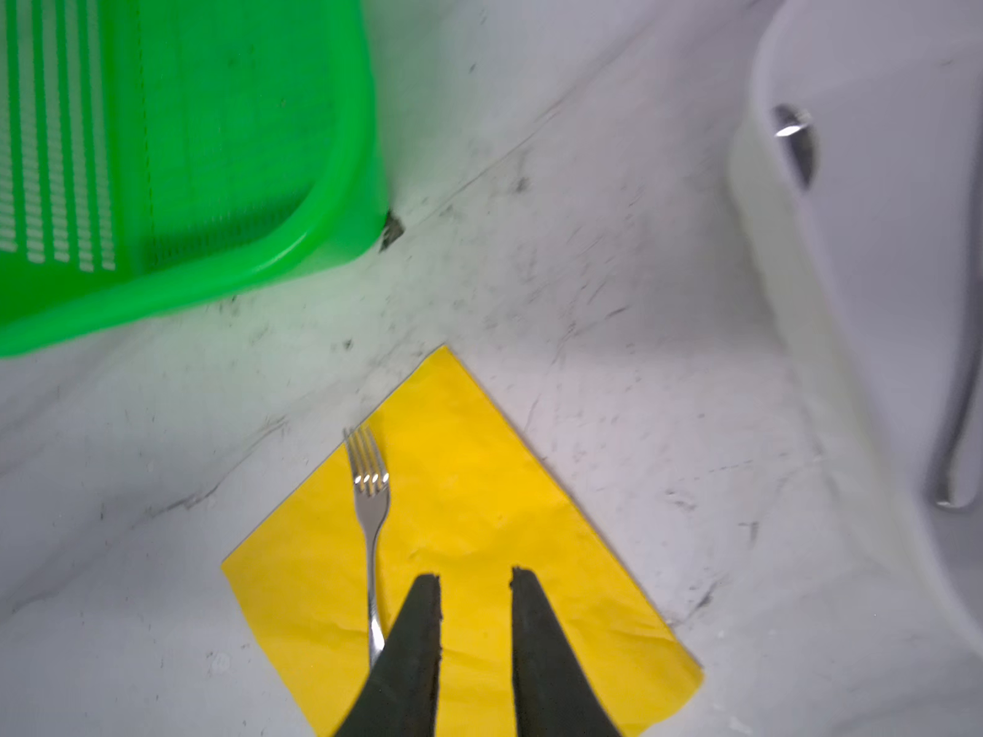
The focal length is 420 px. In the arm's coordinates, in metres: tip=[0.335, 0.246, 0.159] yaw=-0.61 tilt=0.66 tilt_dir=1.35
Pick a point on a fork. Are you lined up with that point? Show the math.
Fork: pixel (369, 471)
Where the gripper would land if lowered straight down: (536, 493)
Offset right in the image ~ -0.097 m
Offset up in the image ~ 0.008 m
Image right, in the arm's axes = (cos(yaw), sin(yaw)) = (cos(-0.61), sin(-0.61)) = (0.820, -0.573)
Image up, in the arm's axes = (-sin(yaw), cos(yaw)) = (0.573, 0.820)
Move = offset right * image right + offset up * image up = -0.097 * (0.820, -0.573) + 0.008 * (0.573, 0.820) = (-0.075, 0.062) m
New position = tip + move = (0.335, 0.246) + (-0.075, 0.062) = (0.260, 0.308) m
Distance to move = sqrt((-0.075)**2 + 0.062**2) = 0.097 m
Lined up (within 0.02 m)? 0.097 >= 0.02, so no
